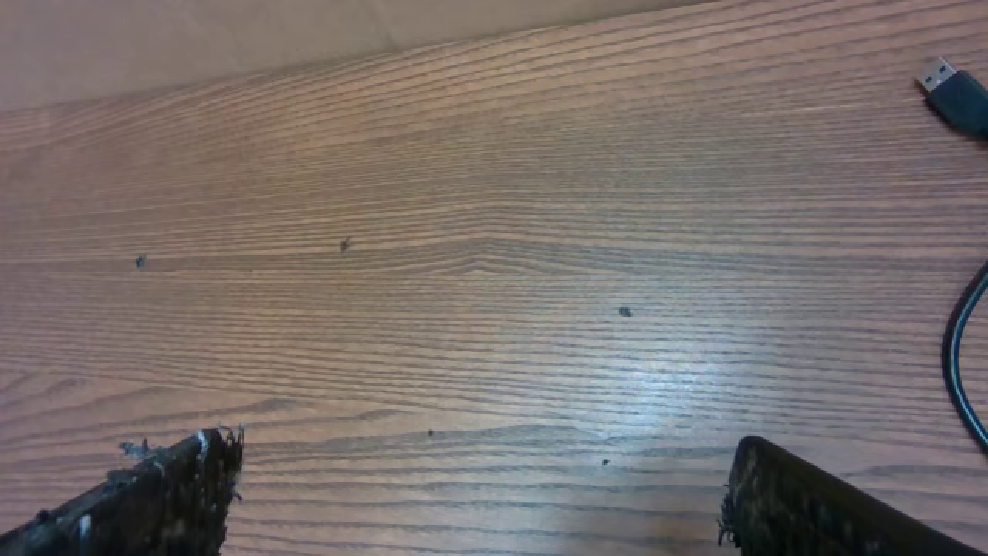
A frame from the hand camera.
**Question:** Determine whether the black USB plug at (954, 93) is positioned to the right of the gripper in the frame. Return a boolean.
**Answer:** True

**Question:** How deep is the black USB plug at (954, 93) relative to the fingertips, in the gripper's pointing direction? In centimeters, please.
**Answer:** 18.4 cm

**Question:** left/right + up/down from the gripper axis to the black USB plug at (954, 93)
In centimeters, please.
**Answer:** 22.2 cm to the right; 5.2 cm up

